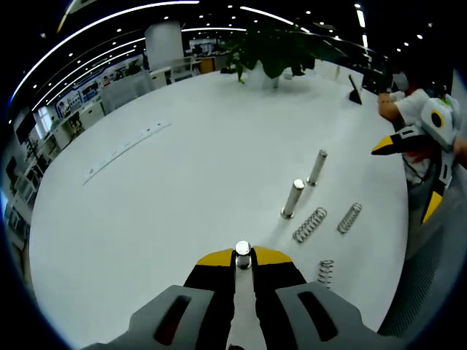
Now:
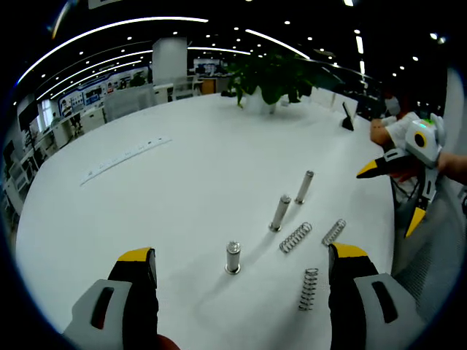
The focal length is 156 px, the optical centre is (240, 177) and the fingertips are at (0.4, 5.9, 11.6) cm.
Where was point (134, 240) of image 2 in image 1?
[142, 239]
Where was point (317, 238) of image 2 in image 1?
[333, 224]
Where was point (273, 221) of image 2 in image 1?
[286, 207]
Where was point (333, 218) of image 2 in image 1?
[348, 201]
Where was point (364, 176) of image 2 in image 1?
[379, 152]
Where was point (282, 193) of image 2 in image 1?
[294, 177]
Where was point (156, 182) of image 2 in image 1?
[158, 171]
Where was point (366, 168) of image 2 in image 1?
[382, 144]
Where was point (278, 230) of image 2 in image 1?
[291, 216]
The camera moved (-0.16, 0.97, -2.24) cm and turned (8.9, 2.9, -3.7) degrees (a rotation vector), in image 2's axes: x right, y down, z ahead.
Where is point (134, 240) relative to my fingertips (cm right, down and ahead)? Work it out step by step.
In image 1: (142, 239)
Lens distortion: too large to triangulate
Depth by eye ≈ 16.6 cm
Right of the camera ≈ -14.6 cm
Down from the camera ≈ 8.7 cm
Offset = (right, down, depth) − fingertips = (-14.6, 8.7, 16.6) − (0.4, 5.9, 11.6) = (-15.0, 2.8, 5.0) cm
Would the fingertips close on that exact spot? no
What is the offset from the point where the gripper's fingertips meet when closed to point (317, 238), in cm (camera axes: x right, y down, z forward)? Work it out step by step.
In image 1: (333, 224)
Lens distortion: large, but it mostly cancels out here
Corrected for the turn = (333, 224) rotated by (-8.9, -2.9, 3.7) degrees = (324, 256)
Shift in y = 256 − 238 = 18 px
Pixels from centre = 256 − 177 = 79 px
Depth = (focal length × move down − pixels from centre × move ahead) ÷ shift = (156 × 0.97 − 79 × (-2.24)) ÷ 18 = (151.32 − (-176.96)) ÷ 18 = 328.28 ÷ 18 = 18.2 cm
Right of the camera ≈ 10.6 cm
Down from the camera ≈ 8.3 cm
Offset = (right, down, depth) − fingertips = (10.6, 8.3, 18.2) − (0.4, 5.9, 11.6) = (10.2, 2.4, 6.6) cm
Would the fingertips close on that exact spot? no
